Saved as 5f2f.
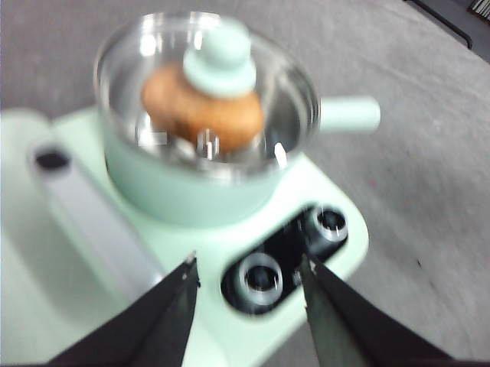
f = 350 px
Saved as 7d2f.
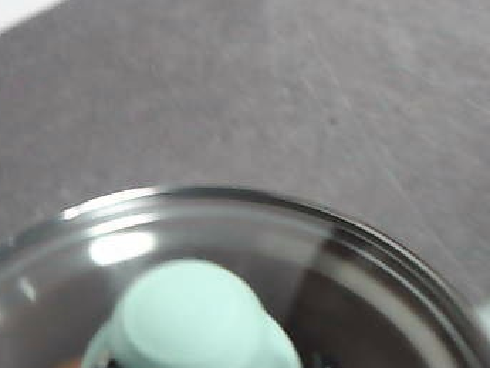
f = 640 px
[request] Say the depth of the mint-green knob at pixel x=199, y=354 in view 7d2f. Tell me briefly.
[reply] I'd estimate 120 mm.
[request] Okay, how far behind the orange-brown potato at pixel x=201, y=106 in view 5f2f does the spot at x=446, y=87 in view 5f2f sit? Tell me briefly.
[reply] My estimate is 345 mm.
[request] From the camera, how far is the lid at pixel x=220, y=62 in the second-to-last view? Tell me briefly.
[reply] The camera is 221 mm from the lid at pixel x=220, y=62 in the second-to-last view.
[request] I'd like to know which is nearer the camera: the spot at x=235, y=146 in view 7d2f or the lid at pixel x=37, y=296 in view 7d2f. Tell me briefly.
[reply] The lid at pixel x=37, y=296 in view 7d2f is closer to the camera.
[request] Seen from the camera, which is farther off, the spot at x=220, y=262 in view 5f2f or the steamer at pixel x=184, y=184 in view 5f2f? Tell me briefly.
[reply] The spot at x=220, y=262 in view 5f2f is deeper.
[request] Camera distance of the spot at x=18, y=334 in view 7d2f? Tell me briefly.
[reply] The camera is 189 mm from the spot at x=18, y=334 in view 7d2f.
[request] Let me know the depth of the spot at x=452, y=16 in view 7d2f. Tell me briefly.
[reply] Roughly 572 mm.
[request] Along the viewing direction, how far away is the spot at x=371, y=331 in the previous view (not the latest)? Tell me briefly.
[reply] I'd estimate 75 mm.
